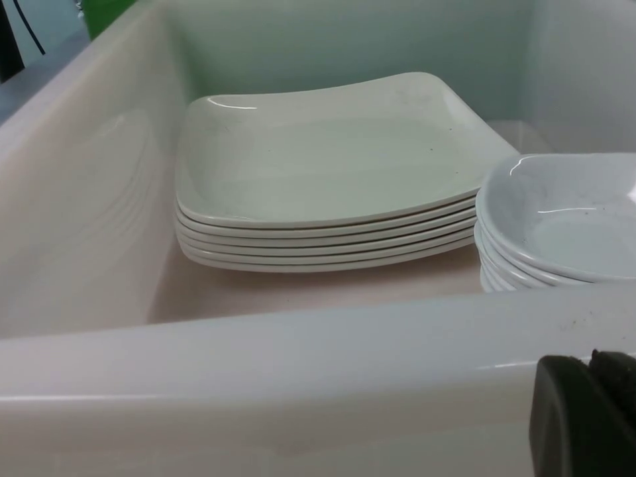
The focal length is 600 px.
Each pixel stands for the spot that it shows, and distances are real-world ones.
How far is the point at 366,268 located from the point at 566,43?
0.27 meters

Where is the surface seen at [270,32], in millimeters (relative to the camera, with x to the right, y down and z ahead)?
(-44, -194, 571)

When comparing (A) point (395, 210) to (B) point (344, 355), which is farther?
(A) point (395, 210)

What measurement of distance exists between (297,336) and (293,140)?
15.52 inches

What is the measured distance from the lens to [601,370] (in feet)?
0.34

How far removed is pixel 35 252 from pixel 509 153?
290 millimetres

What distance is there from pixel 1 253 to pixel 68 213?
0.194 ft

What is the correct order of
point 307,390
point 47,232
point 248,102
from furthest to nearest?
point 248,102
point 47,232
point 307,390

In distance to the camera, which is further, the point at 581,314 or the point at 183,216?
the point at 183,216

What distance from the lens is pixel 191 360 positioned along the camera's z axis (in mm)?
138

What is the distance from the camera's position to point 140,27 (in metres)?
0.47

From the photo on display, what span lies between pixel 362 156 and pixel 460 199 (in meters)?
0.14

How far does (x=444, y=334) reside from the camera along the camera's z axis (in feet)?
0.44

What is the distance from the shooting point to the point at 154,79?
474mm

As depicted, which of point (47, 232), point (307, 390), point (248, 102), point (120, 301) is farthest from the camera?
point (248, 102)

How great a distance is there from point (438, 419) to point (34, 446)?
0.09 metres

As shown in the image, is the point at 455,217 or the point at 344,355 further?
the point at 455,217

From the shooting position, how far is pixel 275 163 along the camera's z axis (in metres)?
0.49

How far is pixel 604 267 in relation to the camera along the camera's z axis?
0.971ft

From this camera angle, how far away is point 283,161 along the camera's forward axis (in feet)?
1.62

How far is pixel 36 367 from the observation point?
0.14 metres

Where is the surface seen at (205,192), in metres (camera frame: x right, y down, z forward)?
(-0.078, -0.032, 0.423)

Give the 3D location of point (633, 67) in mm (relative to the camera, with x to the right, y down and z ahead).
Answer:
(218, -118, 402)
